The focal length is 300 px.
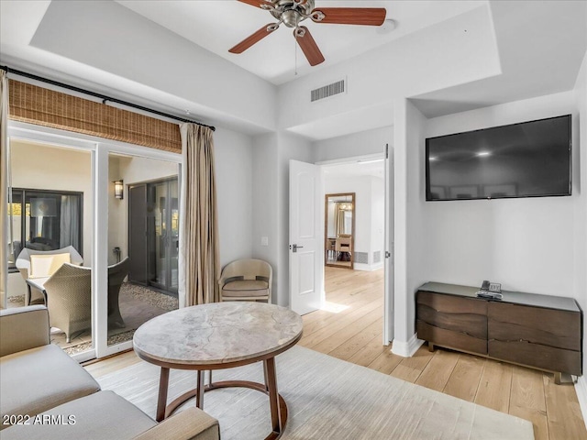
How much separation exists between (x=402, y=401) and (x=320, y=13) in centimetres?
259

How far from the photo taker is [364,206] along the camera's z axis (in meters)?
7.74

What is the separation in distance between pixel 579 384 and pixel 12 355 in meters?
3.78

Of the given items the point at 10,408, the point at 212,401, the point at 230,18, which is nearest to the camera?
the point at 10,408

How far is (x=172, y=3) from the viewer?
2414 mm

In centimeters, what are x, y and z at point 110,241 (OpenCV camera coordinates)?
(-174, 20, 286)

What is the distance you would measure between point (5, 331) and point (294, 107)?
10.7ft

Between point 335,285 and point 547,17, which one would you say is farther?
point 335,285

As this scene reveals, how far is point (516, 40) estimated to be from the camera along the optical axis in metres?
1.88

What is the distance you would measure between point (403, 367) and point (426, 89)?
2.47 m

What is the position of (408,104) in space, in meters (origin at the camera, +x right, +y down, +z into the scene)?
(1.10, -1.10, 2.87)

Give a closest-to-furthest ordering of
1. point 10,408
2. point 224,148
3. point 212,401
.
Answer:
point 10,408, point 212,401, point 224,148

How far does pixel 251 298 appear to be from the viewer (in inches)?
135

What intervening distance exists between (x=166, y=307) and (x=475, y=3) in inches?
161

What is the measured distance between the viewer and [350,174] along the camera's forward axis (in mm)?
7457

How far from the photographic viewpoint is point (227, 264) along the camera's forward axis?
382cm

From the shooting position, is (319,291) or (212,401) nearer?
(212,401)

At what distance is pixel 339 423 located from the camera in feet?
6.23

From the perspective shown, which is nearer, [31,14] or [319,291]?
[31,14]

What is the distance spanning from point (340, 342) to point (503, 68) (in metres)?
2.81

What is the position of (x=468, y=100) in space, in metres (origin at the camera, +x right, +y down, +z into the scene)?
(1.66, -1.14, 2.86)

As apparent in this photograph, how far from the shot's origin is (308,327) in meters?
3.62

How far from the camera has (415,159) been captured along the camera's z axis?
309 cm
